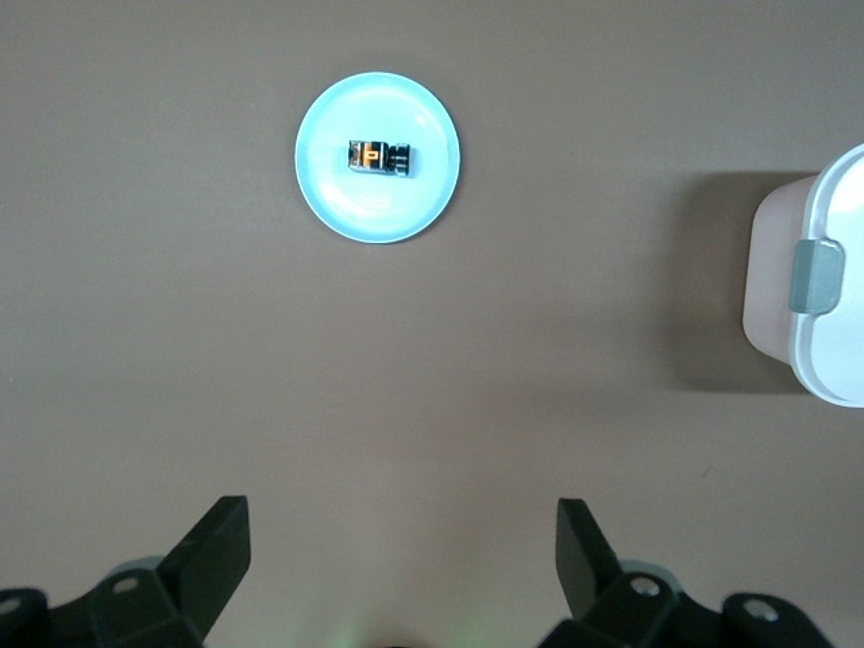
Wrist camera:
(1) Do you know how wide the light blue plate is in centimeters? Format: JSON
Solution: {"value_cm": 18.4}
